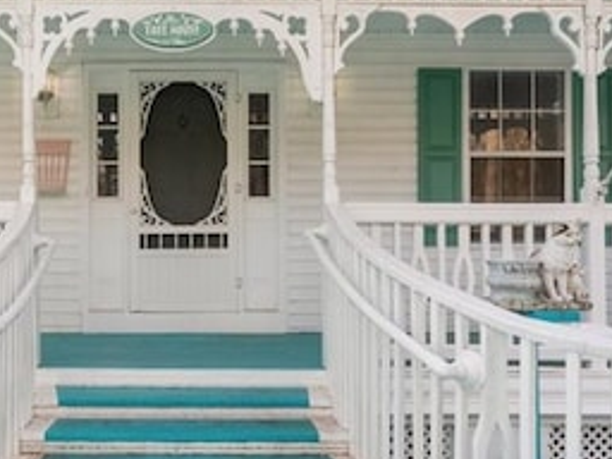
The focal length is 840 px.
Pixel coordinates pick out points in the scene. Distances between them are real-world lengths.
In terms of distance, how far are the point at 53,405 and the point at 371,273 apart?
1.88m

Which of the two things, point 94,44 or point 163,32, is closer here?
point 163,32

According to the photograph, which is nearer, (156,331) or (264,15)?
(264,15)

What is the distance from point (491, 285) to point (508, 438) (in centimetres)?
169

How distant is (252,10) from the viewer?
5289 mm

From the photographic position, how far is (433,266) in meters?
6.59

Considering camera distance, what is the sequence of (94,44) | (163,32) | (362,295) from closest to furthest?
1. (362,295)
2. (163,32)
3. (94,44)

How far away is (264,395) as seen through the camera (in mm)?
4661

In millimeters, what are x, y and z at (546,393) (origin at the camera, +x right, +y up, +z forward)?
(1389, -969, 5196)

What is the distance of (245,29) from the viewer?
21.8ft

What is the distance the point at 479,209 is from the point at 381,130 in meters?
2.53

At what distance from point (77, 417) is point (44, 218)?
9.57ft

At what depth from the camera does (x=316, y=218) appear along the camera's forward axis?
23.5 feet

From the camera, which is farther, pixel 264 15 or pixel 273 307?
pixel 273 307

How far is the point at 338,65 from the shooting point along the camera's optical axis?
17.6 ft

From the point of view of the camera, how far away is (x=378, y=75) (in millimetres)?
7398

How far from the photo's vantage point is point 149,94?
6.97 m

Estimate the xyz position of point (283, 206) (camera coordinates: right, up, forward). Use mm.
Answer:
(-208, 187, 7088)

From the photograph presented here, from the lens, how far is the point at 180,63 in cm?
696

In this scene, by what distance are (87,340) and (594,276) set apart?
137 inches

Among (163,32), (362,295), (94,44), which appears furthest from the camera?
(94,44)

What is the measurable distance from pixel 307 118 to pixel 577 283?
10.7ft

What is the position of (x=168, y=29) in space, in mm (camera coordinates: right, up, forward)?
(-863, 1240, 5198)
